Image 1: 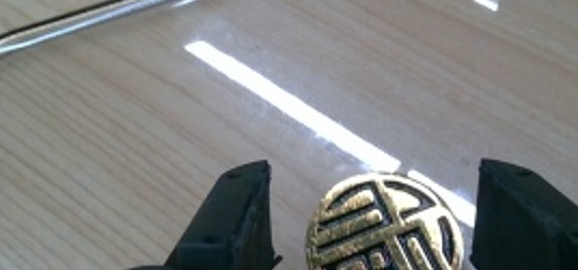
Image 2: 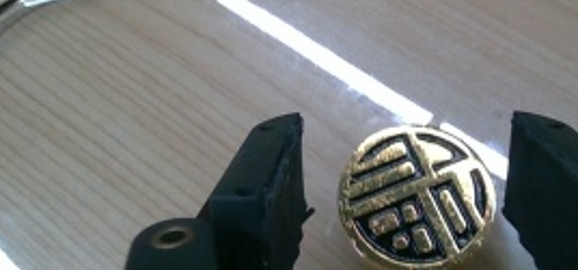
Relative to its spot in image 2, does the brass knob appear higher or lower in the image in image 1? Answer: lower
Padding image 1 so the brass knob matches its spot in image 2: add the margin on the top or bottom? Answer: bottom
